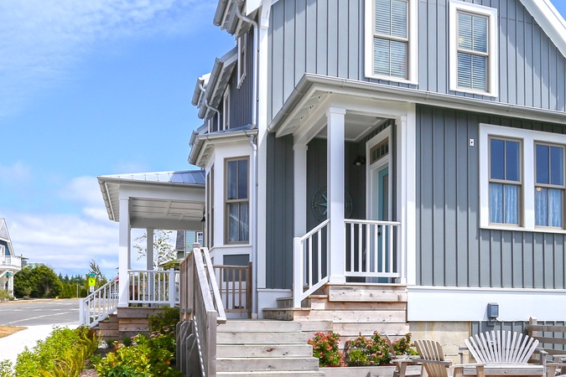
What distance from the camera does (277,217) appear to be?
1334cm

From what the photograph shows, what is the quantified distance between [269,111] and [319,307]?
404cm

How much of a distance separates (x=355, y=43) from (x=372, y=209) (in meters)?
3.15

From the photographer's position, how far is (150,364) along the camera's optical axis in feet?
35.1

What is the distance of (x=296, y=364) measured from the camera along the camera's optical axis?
9.72 metres

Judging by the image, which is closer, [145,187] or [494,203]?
[494,203]

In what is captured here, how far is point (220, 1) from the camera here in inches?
650

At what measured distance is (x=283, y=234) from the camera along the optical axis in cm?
1333

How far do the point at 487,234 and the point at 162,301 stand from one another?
7.99m

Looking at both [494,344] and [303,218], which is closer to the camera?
[494,344]

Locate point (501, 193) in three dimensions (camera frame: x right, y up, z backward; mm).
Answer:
(3679, -92, -12504)

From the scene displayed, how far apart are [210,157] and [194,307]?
4343 mm

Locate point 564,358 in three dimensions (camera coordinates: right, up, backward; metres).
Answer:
(3.86, -2.35, -10.13)

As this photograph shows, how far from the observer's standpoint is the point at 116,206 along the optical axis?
20.3 metres

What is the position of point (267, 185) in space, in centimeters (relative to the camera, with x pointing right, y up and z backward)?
(-27, 5, -1336)

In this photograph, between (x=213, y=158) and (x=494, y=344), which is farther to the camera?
(x=213, y=158)

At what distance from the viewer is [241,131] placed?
13581 mm

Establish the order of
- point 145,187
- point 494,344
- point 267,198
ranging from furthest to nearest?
point 145,187 → point 267,198 → point 494,344

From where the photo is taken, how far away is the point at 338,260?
11.3 m

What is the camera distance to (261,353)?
9.90m

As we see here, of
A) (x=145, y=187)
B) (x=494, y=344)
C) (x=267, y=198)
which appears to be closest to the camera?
(x=494, y=344)

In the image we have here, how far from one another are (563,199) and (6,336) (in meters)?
17.0

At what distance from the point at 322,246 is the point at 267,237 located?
957 millimetres
